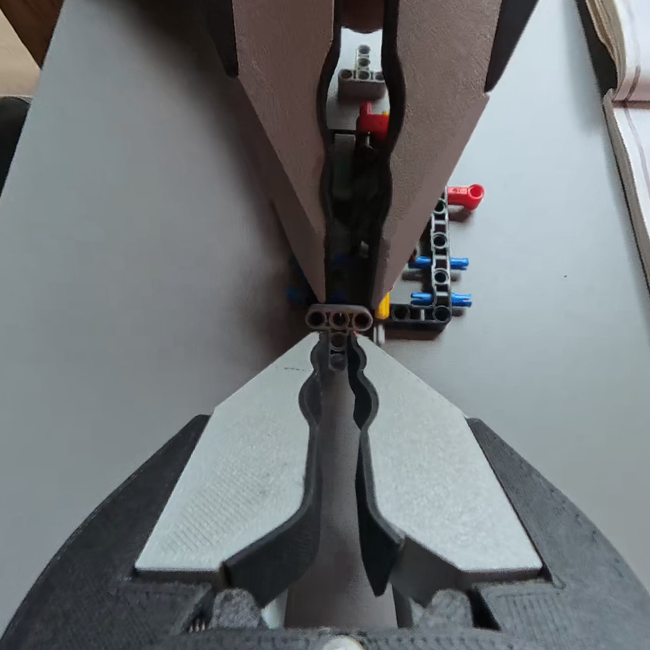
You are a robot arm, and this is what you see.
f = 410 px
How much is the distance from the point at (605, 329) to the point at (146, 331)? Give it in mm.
approx. 184 millimeters
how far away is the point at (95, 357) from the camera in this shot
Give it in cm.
approx. 16.2 centimeters
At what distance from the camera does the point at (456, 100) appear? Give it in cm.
approx. 11.3 centimeters
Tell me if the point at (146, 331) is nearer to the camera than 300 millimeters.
yes
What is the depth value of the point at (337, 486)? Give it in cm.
approx. 14.0 centimeters
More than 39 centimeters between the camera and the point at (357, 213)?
no
